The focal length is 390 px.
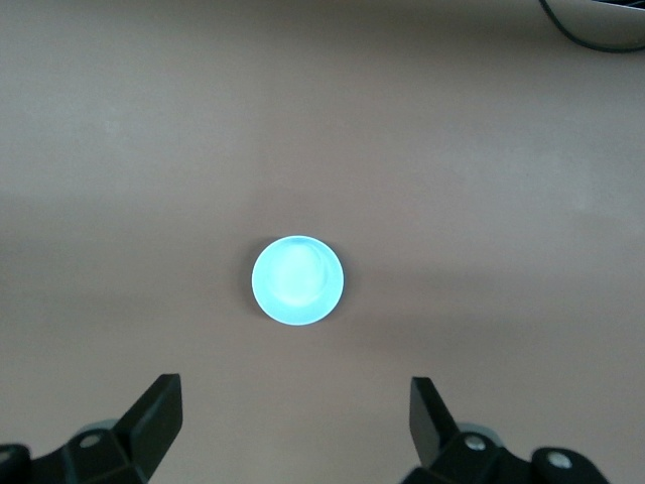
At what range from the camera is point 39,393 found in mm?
548

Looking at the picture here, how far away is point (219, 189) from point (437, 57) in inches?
13.71

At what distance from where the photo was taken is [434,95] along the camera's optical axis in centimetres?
53.7

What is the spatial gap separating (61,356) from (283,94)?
1.567 ft

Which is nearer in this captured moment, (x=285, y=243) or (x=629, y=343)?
(x=285, y=243)

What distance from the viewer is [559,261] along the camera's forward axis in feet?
1.925

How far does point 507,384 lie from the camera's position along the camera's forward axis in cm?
60.8

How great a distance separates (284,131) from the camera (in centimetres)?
52.7

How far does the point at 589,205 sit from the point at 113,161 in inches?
26.78

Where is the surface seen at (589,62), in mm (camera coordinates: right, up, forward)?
(375, 258, 548)

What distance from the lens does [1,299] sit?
20.69 inches

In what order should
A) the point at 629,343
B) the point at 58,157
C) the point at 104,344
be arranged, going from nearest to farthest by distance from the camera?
the point at 58,157 → the point at 104,344 → the point at 629,343

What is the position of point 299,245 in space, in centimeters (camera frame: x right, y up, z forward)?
(-3.5, -0.3, 54.5)

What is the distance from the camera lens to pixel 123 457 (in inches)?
4.13

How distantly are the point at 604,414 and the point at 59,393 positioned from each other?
840 mm

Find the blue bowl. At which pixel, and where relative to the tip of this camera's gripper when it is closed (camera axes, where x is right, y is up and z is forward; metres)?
(297, 281), offset (-0.028, 0.006, 0.389)

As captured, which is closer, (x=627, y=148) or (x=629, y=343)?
(x=627, y=148)

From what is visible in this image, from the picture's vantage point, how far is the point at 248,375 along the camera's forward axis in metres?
0.571
